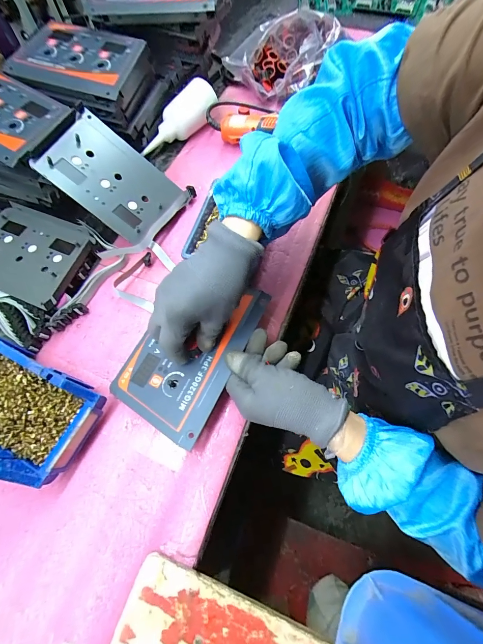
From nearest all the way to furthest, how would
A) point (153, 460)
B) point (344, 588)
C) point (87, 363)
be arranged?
1. point (153, 460)
2. point (87, 363)
3. point (344, 588)

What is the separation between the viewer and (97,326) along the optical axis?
1.277 ft

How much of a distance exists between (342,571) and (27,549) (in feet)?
2.188

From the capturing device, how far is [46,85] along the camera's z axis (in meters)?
0.422

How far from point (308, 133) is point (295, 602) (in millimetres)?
893

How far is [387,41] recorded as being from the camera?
251 millimetres

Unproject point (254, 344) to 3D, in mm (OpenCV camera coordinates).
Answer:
(15, 26, 327)

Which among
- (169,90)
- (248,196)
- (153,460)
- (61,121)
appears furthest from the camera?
(169,90)

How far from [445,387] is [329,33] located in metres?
0.675

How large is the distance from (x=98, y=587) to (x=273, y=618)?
0.532ft

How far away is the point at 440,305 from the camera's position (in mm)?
222

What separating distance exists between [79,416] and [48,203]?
333 mm

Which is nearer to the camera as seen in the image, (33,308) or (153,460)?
(153,460)

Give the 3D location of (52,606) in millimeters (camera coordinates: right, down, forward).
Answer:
(-174, 262, 266)

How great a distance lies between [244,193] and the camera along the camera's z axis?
0.846 ft

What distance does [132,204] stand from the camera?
43.6 cm

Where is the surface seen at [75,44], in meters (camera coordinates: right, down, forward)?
(-0.241, -0.401, 0.426)

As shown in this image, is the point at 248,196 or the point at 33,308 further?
the point at 33,308

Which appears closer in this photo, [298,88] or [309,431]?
[309,431]

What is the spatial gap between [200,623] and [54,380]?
25.7 cm

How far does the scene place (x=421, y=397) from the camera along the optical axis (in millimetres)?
255

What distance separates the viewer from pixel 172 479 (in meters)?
0.309

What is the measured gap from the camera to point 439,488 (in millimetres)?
261
